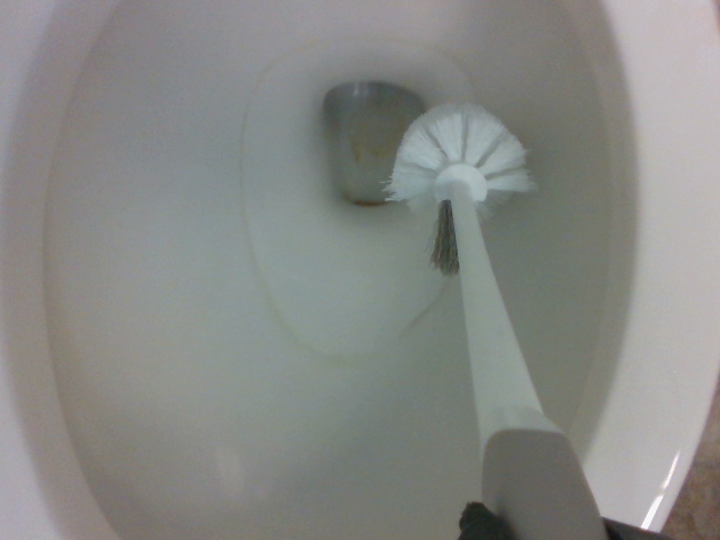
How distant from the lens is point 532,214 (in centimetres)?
36.2

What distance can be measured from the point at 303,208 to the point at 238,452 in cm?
17.7

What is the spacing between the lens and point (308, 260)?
1.594 ft

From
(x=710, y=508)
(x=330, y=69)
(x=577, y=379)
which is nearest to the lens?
(x=577, y=379)

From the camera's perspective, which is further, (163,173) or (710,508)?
(710,508)

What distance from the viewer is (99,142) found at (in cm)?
36.2

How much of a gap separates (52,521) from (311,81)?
298 mm

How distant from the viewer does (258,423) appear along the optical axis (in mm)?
423

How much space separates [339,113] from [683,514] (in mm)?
451

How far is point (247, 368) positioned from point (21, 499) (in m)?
0.155

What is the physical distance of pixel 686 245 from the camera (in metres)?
0.277

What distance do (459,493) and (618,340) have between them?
134 millimetres

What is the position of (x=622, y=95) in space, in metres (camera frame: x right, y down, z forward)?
(0.108, -0.072, 0.288)

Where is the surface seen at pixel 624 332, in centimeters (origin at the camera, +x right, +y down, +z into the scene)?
(10.7, 2.5, 28.3)

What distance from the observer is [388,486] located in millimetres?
394

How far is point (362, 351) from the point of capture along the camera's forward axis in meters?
0.459

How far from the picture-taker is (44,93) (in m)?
0.315

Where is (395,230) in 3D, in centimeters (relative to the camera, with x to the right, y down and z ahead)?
(2.5, -2.8, 49.0)

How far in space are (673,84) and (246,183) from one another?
0.278 metres

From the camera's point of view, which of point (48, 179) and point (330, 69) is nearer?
point (48, 179)

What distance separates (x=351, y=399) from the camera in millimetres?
438

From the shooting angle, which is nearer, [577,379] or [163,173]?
[577,379]

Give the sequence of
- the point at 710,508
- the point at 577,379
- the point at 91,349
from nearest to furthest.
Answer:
the point at 577,379 < the point at 91,349 < the point at 710,508
